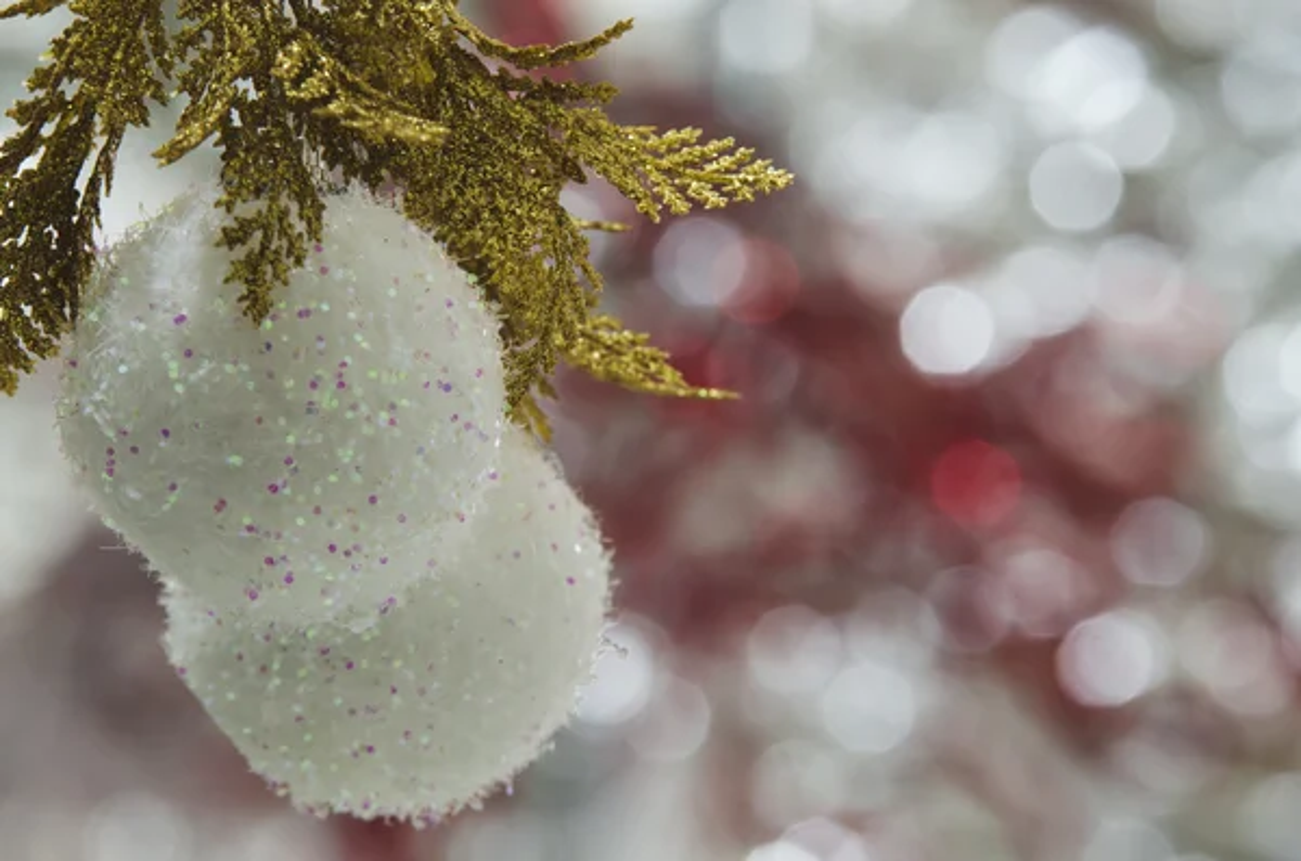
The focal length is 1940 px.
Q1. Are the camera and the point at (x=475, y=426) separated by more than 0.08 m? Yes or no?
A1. Yes

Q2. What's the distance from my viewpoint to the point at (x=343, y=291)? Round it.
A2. Around 0.14 m

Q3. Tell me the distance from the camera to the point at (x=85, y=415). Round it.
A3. Around 0.14 m

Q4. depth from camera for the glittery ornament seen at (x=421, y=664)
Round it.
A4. Around 0.15 m

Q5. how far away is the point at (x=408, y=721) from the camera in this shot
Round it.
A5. Around 0.16 m

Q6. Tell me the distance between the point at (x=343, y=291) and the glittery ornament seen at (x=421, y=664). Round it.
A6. Around 0.03 m

